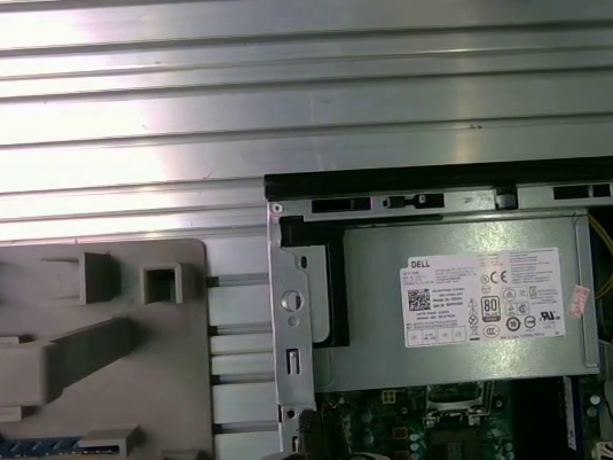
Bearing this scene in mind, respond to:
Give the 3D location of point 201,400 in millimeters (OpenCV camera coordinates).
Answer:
(-85, 138, 357)

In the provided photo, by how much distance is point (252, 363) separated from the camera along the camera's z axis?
36.5 centimetres

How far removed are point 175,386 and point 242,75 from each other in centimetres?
26.2

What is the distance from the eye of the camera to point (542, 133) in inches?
15.38

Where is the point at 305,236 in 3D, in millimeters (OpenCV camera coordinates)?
(-1, 3, 204)

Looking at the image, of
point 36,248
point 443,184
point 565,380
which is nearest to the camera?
point 443,184

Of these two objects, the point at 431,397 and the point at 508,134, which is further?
the point at 508,134

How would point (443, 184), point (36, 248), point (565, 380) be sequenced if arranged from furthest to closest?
1. point (36, 248)
2. point (565, 380)
3. point (443, 184)

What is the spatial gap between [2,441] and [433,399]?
0.341 metres

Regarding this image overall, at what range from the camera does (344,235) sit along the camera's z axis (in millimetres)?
216

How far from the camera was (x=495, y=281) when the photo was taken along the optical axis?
217mm

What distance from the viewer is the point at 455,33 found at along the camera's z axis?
395mm

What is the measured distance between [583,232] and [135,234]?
0.313 meters

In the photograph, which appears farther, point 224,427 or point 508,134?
point 508,134

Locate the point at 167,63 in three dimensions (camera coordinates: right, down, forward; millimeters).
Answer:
(-117, -140, 384)

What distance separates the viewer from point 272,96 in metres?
0.384

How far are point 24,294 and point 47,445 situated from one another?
0.120 metres

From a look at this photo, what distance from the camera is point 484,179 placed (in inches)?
8.21

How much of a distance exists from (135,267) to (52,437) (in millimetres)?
151

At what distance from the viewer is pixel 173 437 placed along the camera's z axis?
1.156 feet

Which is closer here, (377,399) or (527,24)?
(377,399)

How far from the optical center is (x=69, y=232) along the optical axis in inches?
14.52

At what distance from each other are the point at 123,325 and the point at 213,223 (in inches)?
4.26
